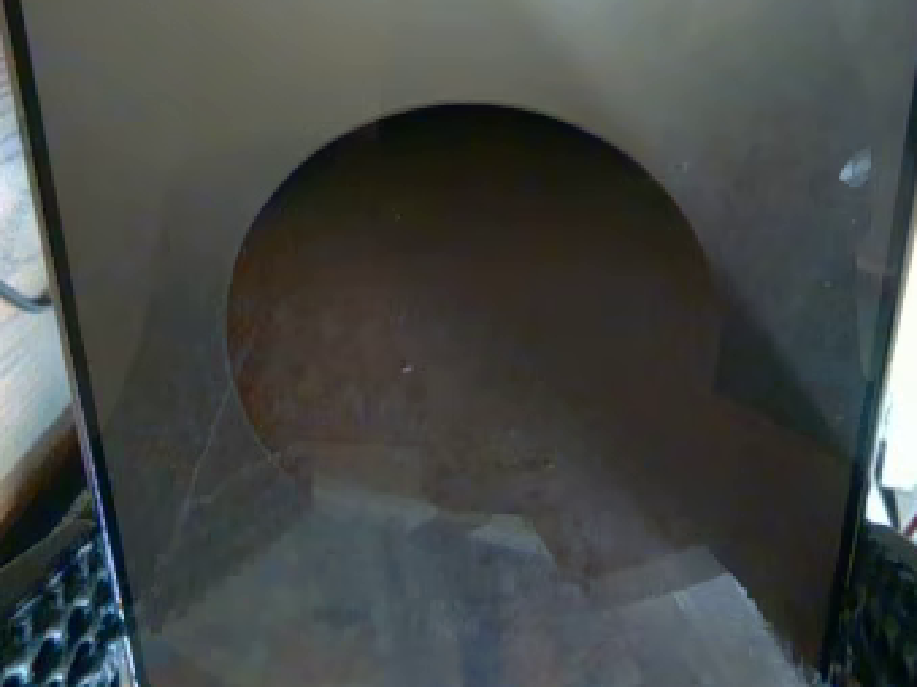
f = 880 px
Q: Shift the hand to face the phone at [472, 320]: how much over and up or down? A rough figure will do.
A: Right 0 cm, then up 3 cm
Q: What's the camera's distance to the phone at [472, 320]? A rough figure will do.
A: Approx. 8 cm
